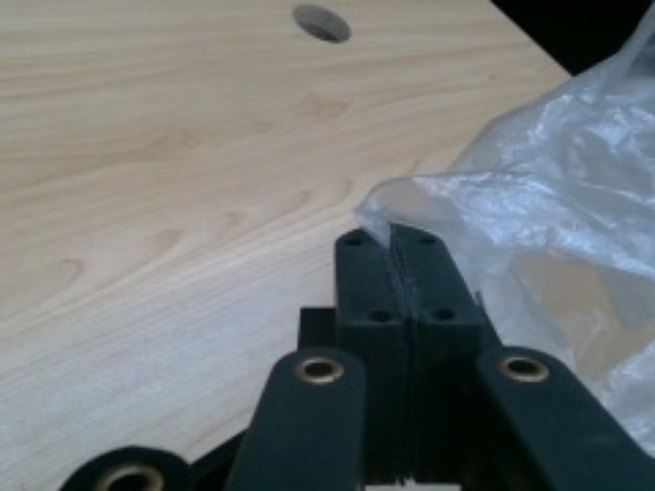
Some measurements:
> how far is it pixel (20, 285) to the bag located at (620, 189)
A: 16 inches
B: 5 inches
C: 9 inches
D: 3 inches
C: 9 inches
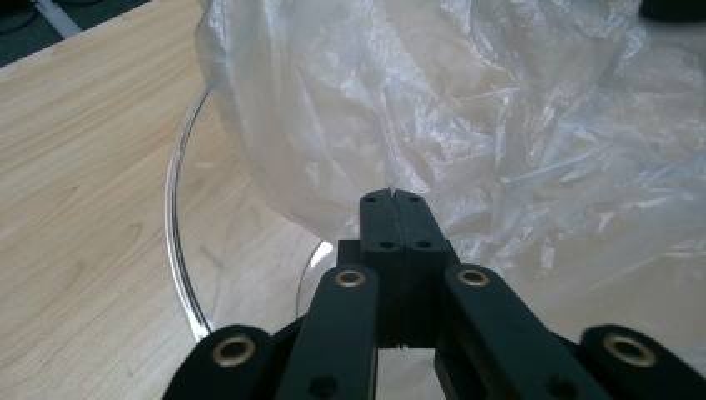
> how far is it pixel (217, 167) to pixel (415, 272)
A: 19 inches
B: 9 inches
B: 9 inches
